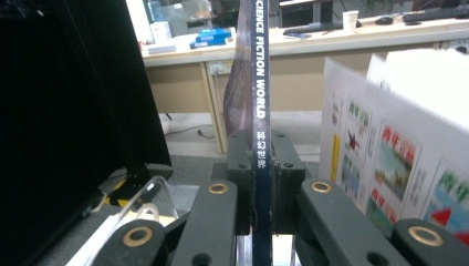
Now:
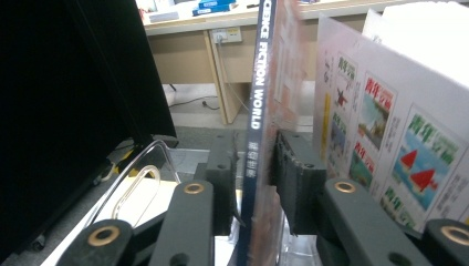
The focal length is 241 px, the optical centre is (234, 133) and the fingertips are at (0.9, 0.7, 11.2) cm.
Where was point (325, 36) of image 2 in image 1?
[332, 79]
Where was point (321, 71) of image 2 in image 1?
[328, 112]
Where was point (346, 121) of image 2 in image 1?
[360, 165]
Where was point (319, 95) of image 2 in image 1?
[326, 136]
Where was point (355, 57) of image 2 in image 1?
[368, 102]
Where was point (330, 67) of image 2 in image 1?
[338, 109]
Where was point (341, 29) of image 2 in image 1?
[348, 74]
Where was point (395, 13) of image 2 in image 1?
[401, 60]
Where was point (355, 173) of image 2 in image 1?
[373, 219]
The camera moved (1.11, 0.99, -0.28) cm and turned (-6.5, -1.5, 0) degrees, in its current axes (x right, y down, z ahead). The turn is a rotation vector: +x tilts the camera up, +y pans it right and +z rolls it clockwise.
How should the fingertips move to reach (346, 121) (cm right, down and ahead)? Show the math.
In image 1: (360, 165)
Lens distortion: small
With the camera's turn undone = (360, 165) rotated by (6.5, 1.5, 0) degrees = (367, 138)
Shift in x = 367 - 346 = 21 px
Pixels from centre = 367 - 234 = 133 px
Depth = (focal length × move right - pixels from centre × move ahead) / shift = (241 × 1.11 - 133 × (-0.28)) / 21 = (267.51 - (-37.24)) / 21 = 304.75 / 21 = 14.5 cm
Right of the camera = (x - centre x) × depth / focal length = (346 - 234) × 14.5 / 241 = 6.7 cm
Down from the camera = (y - centre y) × depth / focal length = (121 - 133) × 14.5 / 241 = -0.7 cm
Offset = (right, down, depth) - fingertips = (6.7, -0.7, 14.5) - (0.9, 0.7, 11.2) = (5.8, -1.4, 3.3) cm
Between the fingers? no
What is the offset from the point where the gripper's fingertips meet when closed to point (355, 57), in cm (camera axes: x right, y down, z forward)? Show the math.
In image 1: (368, 102)
Lens distortion: small
With the camera's turn undone = (368, 102) rotated by (6.5, 1.5, 0) degrees = (379, 73)
Shift in x = 379 - 355 = 24 px
Pixels from centre = 379 - 234 = 145 px
Depth = (focal length × move right - pixels from centre × move ahead) / shift = (241 × 1.11 - 145 × (-0.28)) / 24 = (267.51 - (-40.6)) / 24 = 308.11 / 24 = 12.8 cm
Right of the camera = (x - centre x) × depth / focal length = (355 - 234) × 12.8 / 241 = 6.4 cm
Down from the camera = (y - centre y) × depth / focal length = (57 - 133) × 12.8 / 241 = -4.0 cm
Offset = (right, down, depth) - fingertips = (6.4, -4.0, 12.8) - (0.9, 0.7, 11.2) = (5.5, -4.7, 1.6) cm
Between the fingers? no
